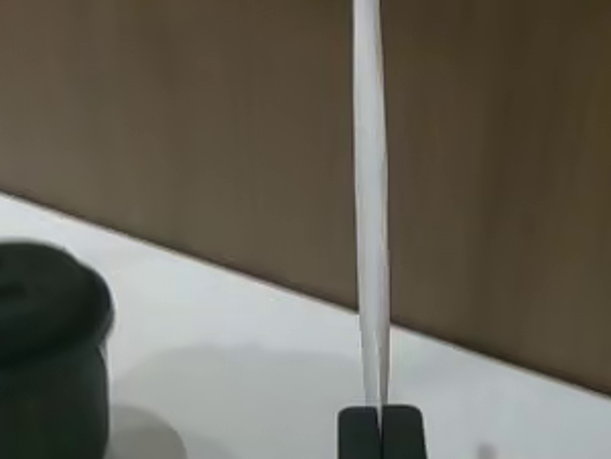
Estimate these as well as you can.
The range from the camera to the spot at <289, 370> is 426 millimeters.
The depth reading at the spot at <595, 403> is 405 millimeters.
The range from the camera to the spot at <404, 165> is 416 millimeters.
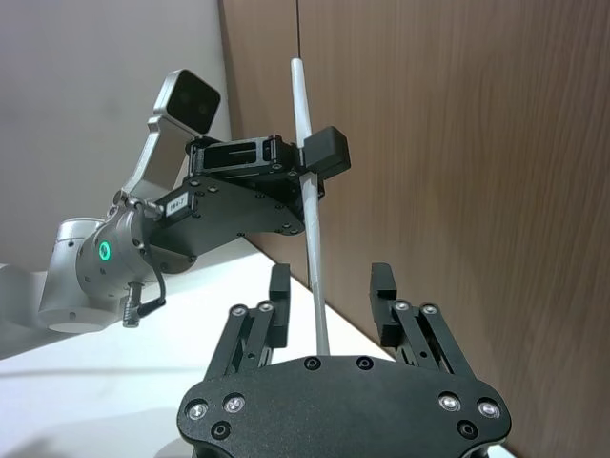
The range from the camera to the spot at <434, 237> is 414 millimeters.
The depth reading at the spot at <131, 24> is 740 millimeters.
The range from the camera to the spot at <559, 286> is 305 millimeters.
